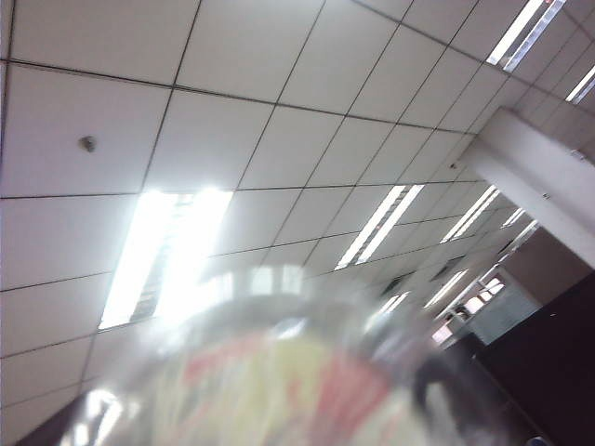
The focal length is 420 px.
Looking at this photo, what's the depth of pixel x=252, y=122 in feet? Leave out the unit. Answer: 6
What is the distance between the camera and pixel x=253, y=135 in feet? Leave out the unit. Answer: 7
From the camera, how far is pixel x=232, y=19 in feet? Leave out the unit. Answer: 5
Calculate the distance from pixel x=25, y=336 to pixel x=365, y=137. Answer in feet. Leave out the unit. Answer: 7
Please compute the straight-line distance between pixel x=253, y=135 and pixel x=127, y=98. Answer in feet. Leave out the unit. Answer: 2
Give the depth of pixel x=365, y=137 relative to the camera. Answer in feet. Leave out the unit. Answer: 9
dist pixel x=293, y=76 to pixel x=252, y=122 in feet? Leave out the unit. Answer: 1
